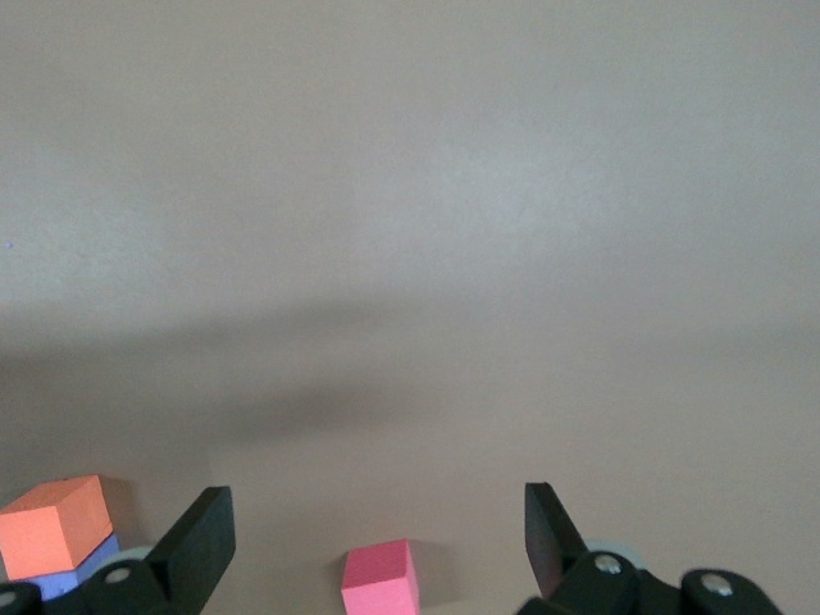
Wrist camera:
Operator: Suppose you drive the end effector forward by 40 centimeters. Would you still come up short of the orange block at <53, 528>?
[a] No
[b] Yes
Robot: a
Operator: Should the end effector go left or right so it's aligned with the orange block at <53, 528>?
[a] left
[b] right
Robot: a
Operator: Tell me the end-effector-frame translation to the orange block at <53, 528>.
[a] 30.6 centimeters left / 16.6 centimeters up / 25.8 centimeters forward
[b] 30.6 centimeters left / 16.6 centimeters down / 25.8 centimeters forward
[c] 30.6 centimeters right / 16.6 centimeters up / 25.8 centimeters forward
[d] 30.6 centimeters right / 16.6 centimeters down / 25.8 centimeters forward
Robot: b
